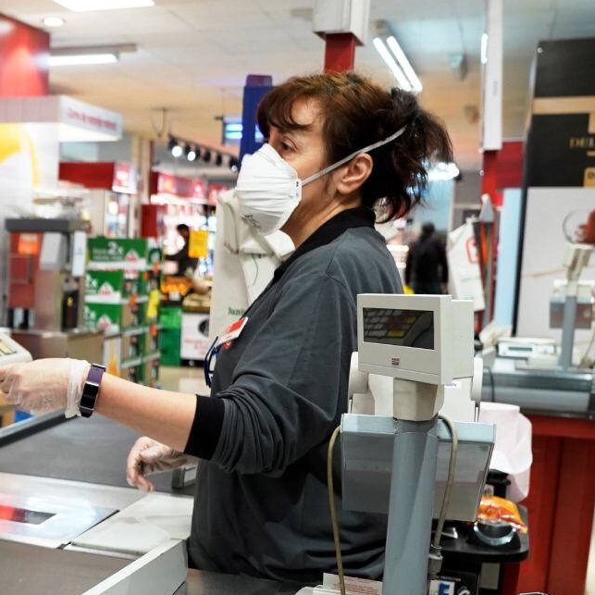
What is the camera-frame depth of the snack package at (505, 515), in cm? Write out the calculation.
Edges: (477, 514), (527, 528)
True size across the view: about 14.8 cm
Apparent size = sqrt((527 - 477)^2 + (528 - 514)^2) = 52 px
Focal length: about 870 px
Distance = focal length * true size / apparent size = 870 * 14.8 / 52 = 247.6 cm
